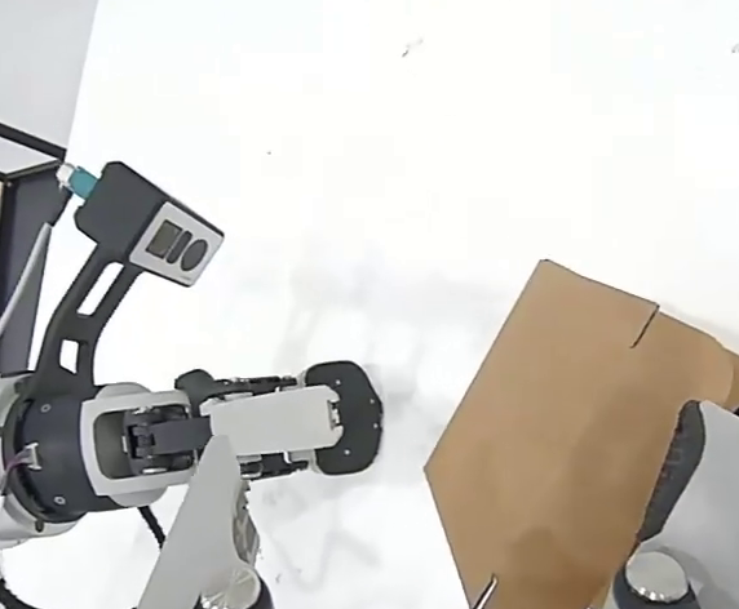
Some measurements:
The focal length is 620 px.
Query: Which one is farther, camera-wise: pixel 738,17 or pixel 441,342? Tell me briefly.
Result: Looks like pixel 441,342.
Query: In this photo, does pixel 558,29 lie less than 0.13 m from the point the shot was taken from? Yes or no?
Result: No
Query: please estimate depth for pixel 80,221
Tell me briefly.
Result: Close to 0.278 m.
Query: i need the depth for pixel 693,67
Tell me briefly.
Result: 0.258 m.
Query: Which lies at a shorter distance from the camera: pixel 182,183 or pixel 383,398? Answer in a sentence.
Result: Pixel 383,398 is closer.
